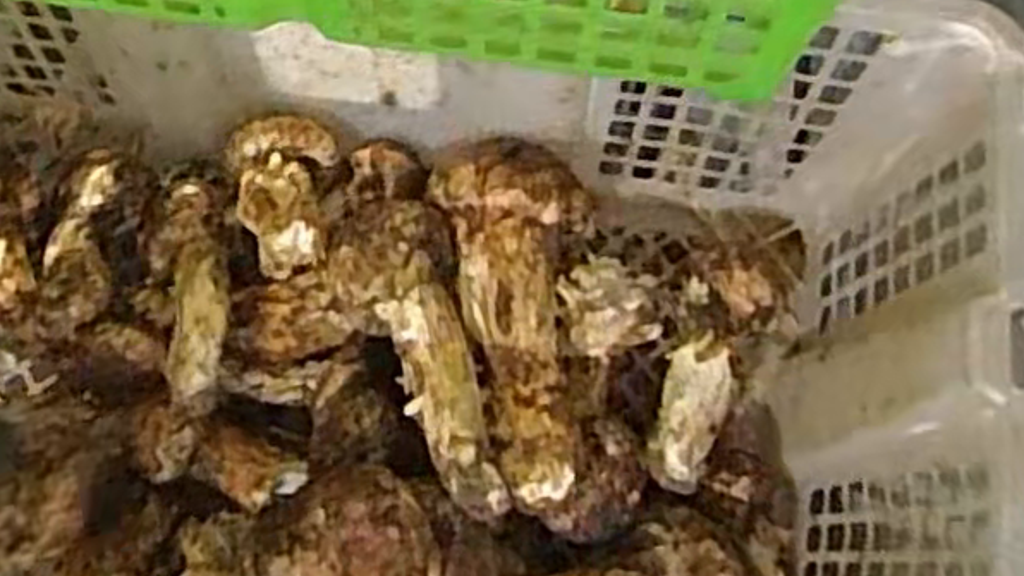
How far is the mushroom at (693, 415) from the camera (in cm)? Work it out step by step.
Edge pixels: (711, 335), (674, 493)
True span ≈ 6.6 cm
Span in pixels = √((711 − 674)² + (493 − 335)²) = 162 px
Focal length ≈ 1140 px
Depth = focal length × true span ÷ span in pixels = 1140 × 6.6 ÷ 162 = 46.4 cm
